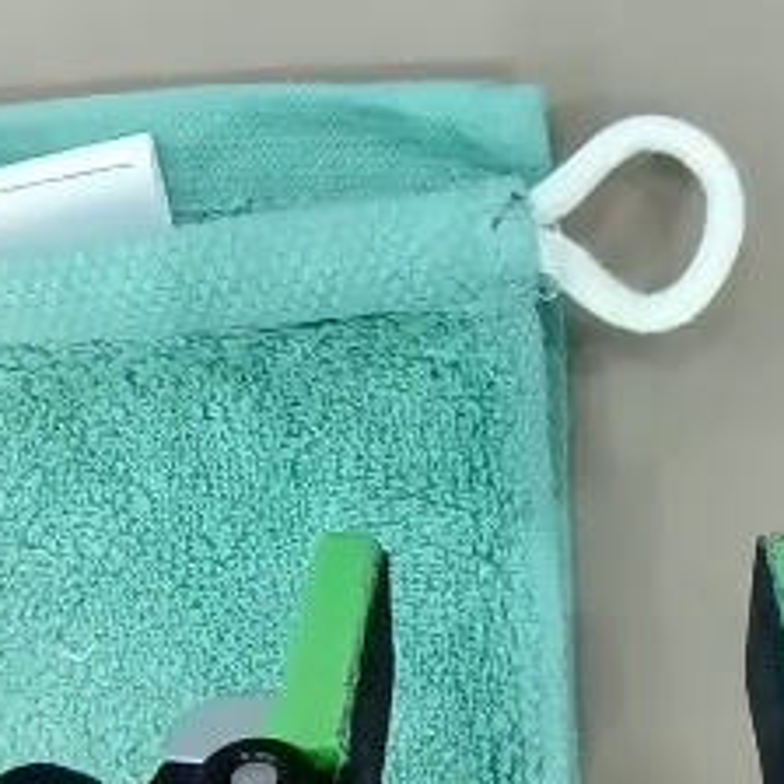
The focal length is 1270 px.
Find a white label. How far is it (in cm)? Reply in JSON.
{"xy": [99, 190], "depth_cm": 17.6}
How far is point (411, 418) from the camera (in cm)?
18.0
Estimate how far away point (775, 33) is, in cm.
17.2
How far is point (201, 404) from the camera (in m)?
0.182
